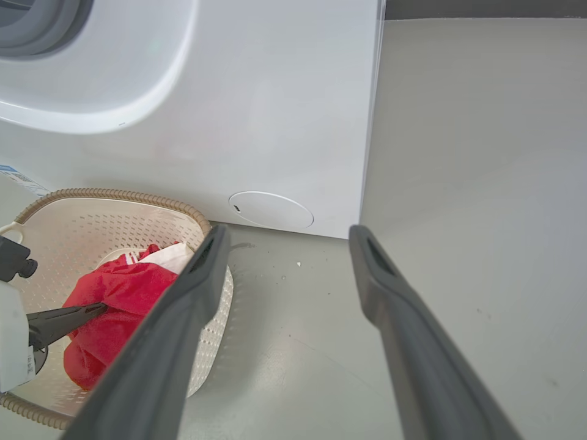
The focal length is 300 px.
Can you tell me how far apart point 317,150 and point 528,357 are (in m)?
0.36

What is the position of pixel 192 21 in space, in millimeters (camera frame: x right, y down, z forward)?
(-62, -122, 177)

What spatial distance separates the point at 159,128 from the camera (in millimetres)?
276

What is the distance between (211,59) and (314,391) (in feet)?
1.24

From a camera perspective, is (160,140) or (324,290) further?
(324,290)

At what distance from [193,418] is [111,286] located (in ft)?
0.66

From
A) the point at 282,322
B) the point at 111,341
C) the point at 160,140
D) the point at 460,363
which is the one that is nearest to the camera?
the point at 460,363

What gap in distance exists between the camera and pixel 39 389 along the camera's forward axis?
1.006 ft

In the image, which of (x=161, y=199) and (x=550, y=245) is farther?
(x=550, y=245)

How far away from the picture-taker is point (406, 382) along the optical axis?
66mm

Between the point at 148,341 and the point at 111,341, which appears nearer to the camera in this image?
the point at 148,341

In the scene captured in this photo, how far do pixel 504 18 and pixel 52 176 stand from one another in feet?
3.08

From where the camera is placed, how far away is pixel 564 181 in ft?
1.47

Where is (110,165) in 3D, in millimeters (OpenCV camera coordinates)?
(-230, -69, 364)

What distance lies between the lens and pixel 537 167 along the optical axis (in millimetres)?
467

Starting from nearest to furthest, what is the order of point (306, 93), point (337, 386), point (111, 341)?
point (306, 93)
point (111, 341)
point (337, 386)

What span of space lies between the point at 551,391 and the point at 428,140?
390 millimetres

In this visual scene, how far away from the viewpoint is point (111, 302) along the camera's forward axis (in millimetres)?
342

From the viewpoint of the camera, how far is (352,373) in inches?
14.84

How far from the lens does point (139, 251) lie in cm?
49.2

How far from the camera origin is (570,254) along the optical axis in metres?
0.40

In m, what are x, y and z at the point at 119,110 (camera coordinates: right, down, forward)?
(-0.172, -0.108, 0.284)

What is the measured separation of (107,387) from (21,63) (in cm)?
35.3
